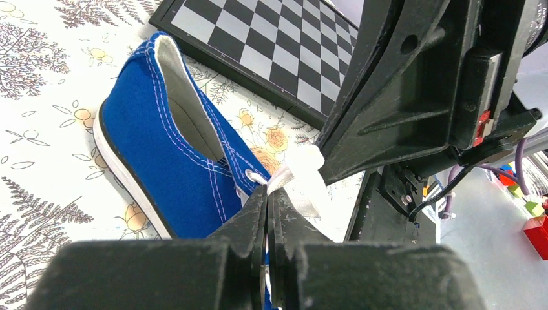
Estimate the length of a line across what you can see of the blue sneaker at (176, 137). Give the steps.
Physical span ~ 7.4 cm
Opposite edges: (119, 178), (217, 109)
Span in pixels = sqrt((217 - 119)**2 + (178 - 109)**2) = 120 px
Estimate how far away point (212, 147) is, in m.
0.180
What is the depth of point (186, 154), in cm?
15.3
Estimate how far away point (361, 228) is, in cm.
29.4
